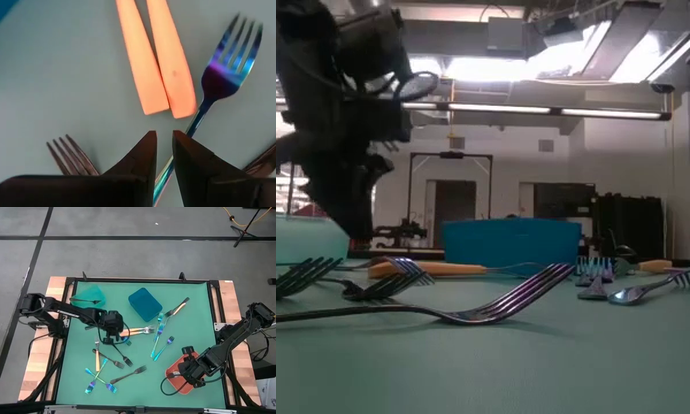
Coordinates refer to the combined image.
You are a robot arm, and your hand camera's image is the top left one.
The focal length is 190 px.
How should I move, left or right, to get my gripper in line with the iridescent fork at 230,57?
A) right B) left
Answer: A) right
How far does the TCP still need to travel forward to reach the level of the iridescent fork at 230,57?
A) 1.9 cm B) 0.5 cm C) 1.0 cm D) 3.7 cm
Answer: D) 3.7 cm
